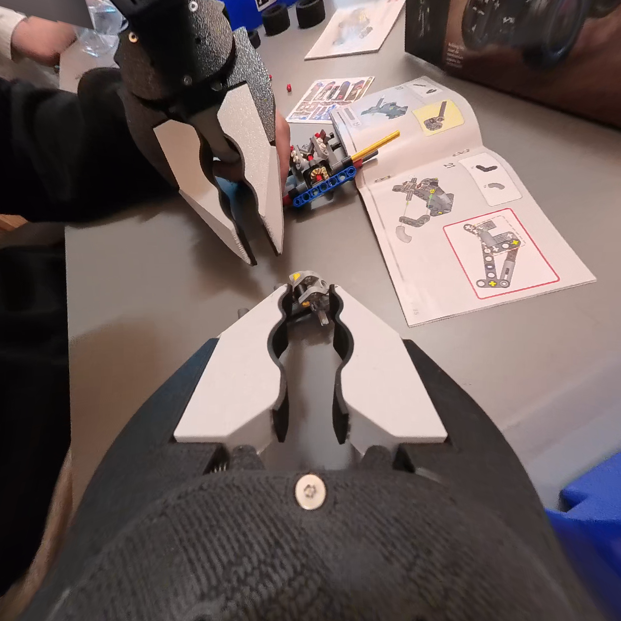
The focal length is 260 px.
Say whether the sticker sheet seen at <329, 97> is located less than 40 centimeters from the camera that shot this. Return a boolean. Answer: true
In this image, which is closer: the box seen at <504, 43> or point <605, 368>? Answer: point <605, 368>
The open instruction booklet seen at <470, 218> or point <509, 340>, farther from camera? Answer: the open instruction booklet seen at <470, 218>
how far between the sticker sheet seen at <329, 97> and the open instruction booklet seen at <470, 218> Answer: 23.8 centimeters
